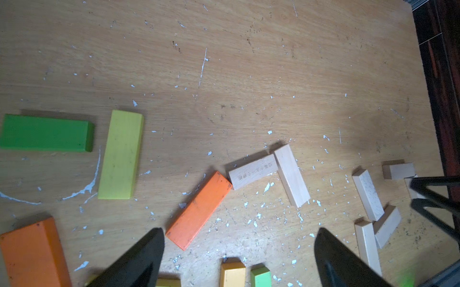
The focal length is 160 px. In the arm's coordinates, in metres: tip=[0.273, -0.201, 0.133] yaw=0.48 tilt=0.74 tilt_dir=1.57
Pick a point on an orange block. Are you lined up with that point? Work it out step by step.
Orange block: at (186, 227)
Where the gripper would land, going straight down: (199, 204)
Offset right in the image ≈ -0.016 m
Offset up in the image ≈ -0.023 m
Image right, in the arm's axes = (cos(yaw), sin(yaw)) = (cos(0.48), sin(0.48)) = (0.887, 0.462)
Image up, in the arm's axes = (-sin(yaw), cos(yaw)) = (-0.462, 0.887)
Move = offset right · image right + offset up · image up = -0.016 · (0.887, 0.462) + (-0.023) · (-0.462, 0.887) = (-0.004, -0.028) m
New position = tip + move = (0.273, -0.201) + (-0.004, -0.028) = (0.269, -0.229) m
Distance to move = √((-0.004)² + (-0.028)²) = 0.028 m
Lined up (within 0.02 m)? 0.028 ≥ 0.02, so no
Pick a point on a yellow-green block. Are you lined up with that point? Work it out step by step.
Yellow-green block: at (118, 172)
Where the gripper would land, going straight down: (199, 204)
Offset right in the image ≈ -0.086 m
Offset up in the image ≈ 0.036 m
Image right, in the arm's axes = (cos(yaw), sin(yaw)) = (cos(0.48), sin(0.48)) = (0.887, 0.462)
Image up, in the arm's axes = (-sin(yaw), cos(yaw)) = (-0.462, 0.887)
Move = offset right · image right + offset up · image up = -0.086 · (0.887, 0.462) + 0.036 · (-0.462, 0.887) = (-0.093, -0.008) m
New position = tip + move = (0.273, -0.201) + (-0.093, -0.008) = (0.180, -0.209) m
Distance to move = √((-0.093)² + (-0.008)²) = 0.093 m
Lined up (within 0.02 m)? 0.093 ≥ 0.02, so no
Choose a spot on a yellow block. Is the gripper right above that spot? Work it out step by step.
Yellow block: at (232, 271)
Where the gripper would land, going straight down: (199, 204)
Offset right in the image ≈ 0.042 m
Offset up in the image ≈ -0.077 m
Image right, in the arm's axes = (cos(yaw), sin(yaw)) = (cos(0.48), sin(0.48)) = (0.887, 0.462)
Image up, in the arm's axes = (-sin(yaw), cos(yaw)) = (-0.462, 0.887)
Move = offset right · image right + offset up · image up = 0.042 · (0.887, 0.462) + (-0.077) · (-0.462, 0.887) = (0.073, -0.049) m
New position = tip + move = (0.273, -0.201) + (0.073, -0.049) = (0.346, -0.250) m
Distance to move = √(0.073² + (-0.049)²) = 0.088 m
Lined up (within 0.02 m)? 0.088 ≥ 0.02, so no
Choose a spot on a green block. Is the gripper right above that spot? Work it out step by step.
Green block: at (69, 133)
Where the gripper would land, going straight down: (199, 204)
Offset right in the image ≈ -0.132 m
Offset up in the image ≈ 0.072 m
Image right, in the arm's axes = (cos(yaw), sin(yaw)) = (cos(0.48), sin(0.48)) = (0.887, 0.462)
Image up, in the arm's axes = (-sin(yaw), cos(yaw)) = (-0.462, 0.887)
Move = offset right · image right + offset up · image up = -0.132 · (0.887, 0.462) + 0.072 · (-0.462, 0.887) = (-0.150, 0.003) m
New position = tip + move = (0.273, -0.201) + (-0.150, 0.003) = (0.123, -0.198) m
Distance to move = √((-0.150)² + 0.003²) = 0.150 m
Lined up (within 0.02 m)? 0.150 ≥ 0.02, so no
